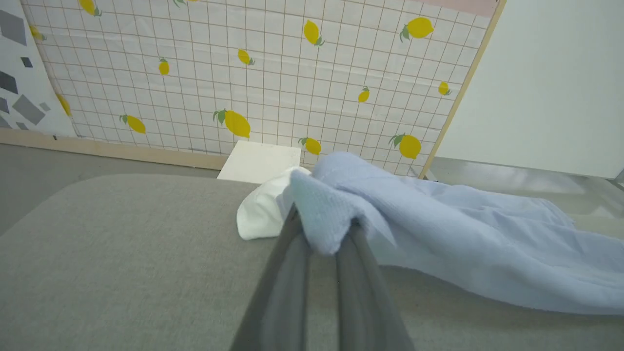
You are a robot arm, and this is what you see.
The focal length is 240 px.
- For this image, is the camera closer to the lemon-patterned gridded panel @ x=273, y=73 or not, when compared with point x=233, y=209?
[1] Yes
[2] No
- [2] No
